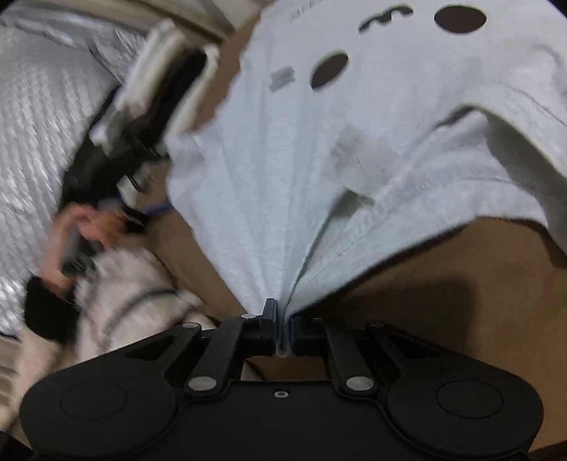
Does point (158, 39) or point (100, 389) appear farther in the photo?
point (158, 39)

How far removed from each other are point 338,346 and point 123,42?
162.9cm

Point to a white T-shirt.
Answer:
(356, 148)

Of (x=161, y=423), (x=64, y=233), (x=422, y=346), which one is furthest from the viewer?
(x=64, y=233)

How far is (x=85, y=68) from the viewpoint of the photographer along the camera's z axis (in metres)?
0.855

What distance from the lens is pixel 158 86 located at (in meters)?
0.489

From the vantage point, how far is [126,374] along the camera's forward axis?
0.053 meters

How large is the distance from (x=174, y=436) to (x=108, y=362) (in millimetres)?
33

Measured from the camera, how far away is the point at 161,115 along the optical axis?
0.499m

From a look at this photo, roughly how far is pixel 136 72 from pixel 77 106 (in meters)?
0.788

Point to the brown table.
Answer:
(464, 302)

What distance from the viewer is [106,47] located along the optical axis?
0.939 metres

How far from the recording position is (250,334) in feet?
0.305

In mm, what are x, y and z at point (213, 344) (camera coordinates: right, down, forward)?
(-22, 35, 76)

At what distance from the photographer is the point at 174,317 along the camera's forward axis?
211 millimetres

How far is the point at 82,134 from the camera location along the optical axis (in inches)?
36.13

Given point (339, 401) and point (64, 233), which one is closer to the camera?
point (339, 401)

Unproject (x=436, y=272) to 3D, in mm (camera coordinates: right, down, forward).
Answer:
(80, 21, 123)

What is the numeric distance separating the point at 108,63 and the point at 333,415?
5.192ft
